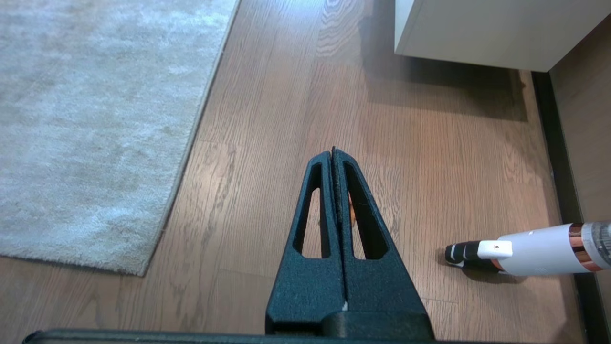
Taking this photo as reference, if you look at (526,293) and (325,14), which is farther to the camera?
(325,14)

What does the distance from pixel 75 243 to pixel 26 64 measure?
57.5cm

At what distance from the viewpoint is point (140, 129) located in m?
0.775

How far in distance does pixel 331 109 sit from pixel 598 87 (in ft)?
1.942

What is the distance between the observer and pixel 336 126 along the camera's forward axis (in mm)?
798

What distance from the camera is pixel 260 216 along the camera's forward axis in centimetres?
69.6

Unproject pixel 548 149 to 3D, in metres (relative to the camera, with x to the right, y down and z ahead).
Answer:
(0.624, -0.056, 0.773)

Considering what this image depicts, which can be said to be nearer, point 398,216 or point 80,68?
point 398,216

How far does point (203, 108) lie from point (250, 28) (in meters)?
0.316

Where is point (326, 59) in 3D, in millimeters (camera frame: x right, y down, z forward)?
(64, -328, 897)

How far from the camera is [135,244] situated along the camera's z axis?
0.650 metres

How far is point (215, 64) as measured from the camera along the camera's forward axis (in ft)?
2.853

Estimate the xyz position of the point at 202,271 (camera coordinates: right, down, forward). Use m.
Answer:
(-0.216, 0.212, 0.645)

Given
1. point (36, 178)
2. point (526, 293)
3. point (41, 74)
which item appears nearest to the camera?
point (526, 293)

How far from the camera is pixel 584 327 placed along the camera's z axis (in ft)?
1.972

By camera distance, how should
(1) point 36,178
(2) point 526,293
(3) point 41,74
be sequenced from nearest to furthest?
(2) point 526,293, (1) point 36,178, (3) point 41,74

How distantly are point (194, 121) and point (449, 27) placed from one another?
0.647m

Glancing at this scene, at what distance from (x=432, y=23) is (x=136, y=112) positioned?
0.753m

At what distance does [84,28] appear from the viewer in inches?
35.90

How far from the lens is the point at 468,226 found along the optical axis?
691 millimetres

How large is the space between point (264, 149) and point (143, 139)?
0.302m

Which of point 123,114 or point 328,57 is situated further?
point 328,57

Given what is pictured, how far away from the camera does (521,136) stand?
2.644 feet
